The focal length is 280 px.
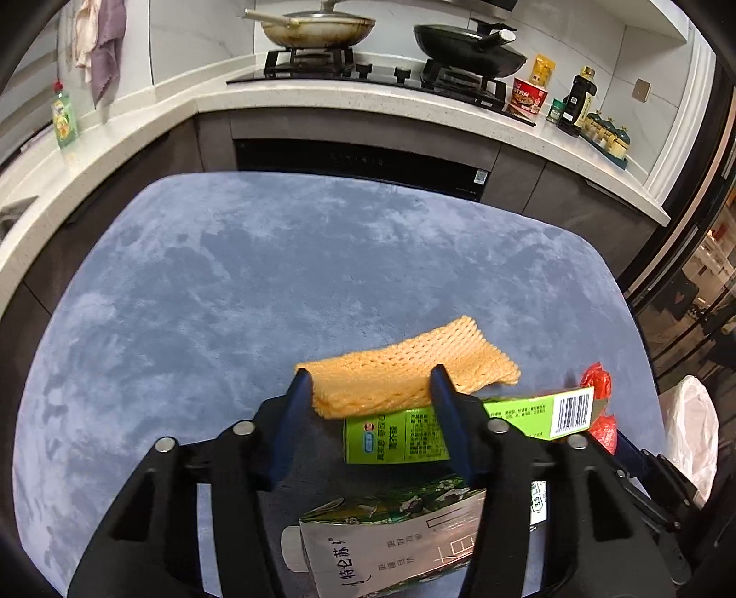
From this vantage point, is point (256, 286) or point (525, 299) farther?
point (525, 299)

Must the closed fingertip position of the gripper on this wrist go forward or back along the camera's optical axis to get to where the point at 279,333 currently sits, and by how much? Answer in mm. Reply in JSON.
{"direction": "forward", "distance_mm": 57}

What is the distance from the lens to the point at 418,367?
0.453ft

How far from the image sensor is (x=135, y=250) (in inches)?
8.39

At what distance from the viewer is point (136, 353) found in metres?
0.155

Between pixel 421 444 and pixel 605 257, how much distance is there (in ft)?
2.959

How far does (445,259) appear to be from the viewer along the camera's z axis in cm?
25.4

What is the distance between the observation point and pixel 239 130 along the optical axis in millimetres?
502

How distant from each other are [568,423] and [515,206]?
605 millimetres

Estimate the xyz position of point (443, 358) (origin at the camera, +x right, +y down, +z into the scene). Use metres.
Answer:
(0.040, 0.033, 0.149)

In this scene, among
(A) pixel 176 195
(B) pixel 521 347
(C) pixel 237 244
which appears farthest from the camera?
(A) pixel 176 195

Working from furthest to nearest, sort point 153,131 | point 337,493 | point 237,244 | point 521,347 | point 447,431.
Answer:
point 153,131, point 237,244, point 521,347, point 337,493, point 447,431

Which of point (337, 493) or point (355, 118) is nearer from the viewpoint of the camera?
point (337, 493)

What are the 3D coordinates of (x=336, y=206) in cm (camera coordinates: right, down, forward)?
(-3.4, -9.6, 28.1)

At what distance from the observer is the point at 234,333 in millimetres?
181

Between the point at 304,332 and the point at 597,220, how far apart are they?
789 mm

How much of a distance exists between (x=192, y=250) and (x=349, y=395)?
0.203 meters

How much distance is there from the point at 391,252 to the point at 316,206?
95mm

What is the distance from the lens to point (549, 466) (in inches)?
2.38

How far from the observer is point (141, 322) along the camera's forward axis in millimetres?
171

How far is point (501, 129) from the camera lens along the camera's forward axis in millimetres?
441

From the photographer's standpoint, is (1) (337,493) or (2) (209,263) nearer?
(1) (337,493)

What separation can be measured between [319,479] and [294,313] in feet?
0.374

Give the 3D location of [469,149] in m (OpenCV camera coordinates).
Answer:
(0.209, -0.310, 0.503)

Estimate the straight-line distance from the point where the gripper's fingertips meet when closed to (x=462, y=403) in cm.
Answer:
5.2

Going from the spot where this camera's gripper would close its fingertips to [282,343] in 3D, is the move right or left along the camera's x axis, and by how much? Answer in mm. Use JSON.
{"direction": "left", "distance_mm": 58}

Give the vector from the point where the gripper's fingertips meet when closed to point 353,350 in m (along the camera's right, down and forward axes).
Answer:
(-0.010, 0.000, 0.057)
